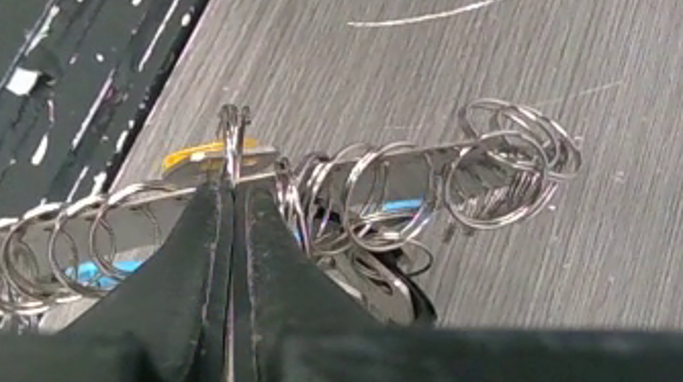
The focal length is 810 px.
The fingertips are 182 mm off the table.
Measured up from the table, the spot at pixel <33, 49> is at 0 mm.
